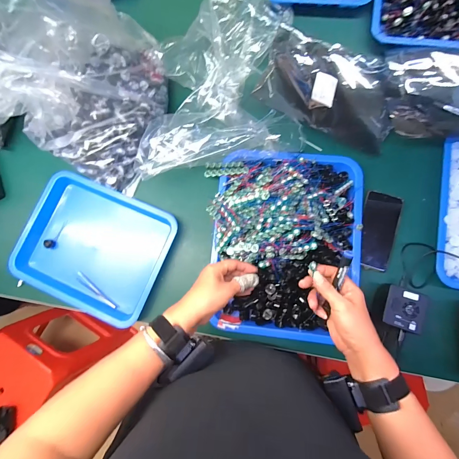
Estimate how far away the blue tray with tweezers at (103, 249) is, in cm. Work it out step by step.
Edges: (28, 219), (157, 277)
Real size across the view ≈ 32.7 cm
Apparent size = √((157 − 28)² + (277 − 219)²) = 141 px
Focal length ≈ 260 px
Depth = focal length × real size / apparent size = 260 × 32.7 / 141 = 60.3 cm
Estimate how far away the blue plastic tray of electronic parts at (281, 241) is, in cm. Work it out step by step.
Edges: (286, 152), (287, 339)
Real size across the view ≈ 37.2 cm
Apparent size = √((287 − 286)² + (339 − 152)²) = 187 px
Depth = focal length × real size / apparent size = 260 × 37.2 / 187 = 51.7 cm
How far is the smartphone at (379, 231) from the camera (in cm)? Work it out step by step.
Edges: (386, 194), (368, 268)
Real size across the view ≈ 16.2 cm
Apparent size = √((386 − 368)² + (268 − 194)²) = 76 px
Depth = focal length × real size / apparent size = 260 × 16.2 / 76 = 55.4 cm
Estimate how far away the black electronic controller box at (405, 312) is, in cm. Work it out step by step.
Edges: (411, 291), (401, 329)
Real size across the view ≈ 7.6 cm
Apparent size = √((411 − 401)² + (329 − 291)²) = 39 px
Depth = focal length × real size / apparent size = 260 × 7.6 / 39 = 50.7 cm
